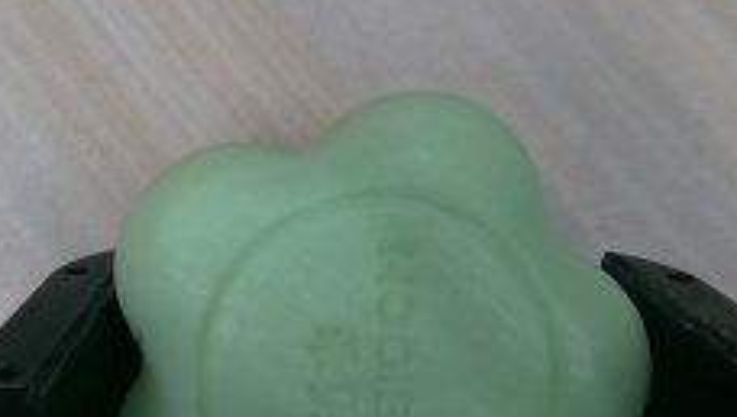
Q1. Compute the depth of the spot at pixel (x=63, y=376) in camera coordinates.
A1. Estimated at 6.4 cm.

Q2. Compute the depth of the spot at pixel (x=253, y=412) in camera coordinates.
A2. Estimated at 6.5 cm.

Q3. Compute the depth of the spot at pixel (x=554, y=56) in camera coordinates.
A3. Estimated at 12.5 cm.

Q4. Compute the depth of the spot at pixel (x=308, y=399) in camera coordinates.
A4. Estimated at 6.5 cm.

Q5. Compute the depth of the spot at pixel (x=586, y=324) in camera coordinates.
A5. Estimated at 7.3 cm.

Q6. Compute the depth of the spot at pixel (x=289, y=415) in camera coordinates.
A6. Estimated at 6.5 cm.

